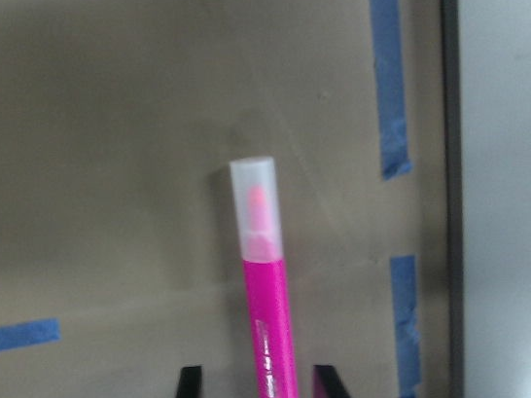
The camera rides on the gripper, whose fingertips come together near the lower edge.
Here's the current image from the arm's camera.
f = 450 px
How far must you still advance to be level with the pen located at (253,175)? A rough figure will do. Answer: 1 centimetre or so.
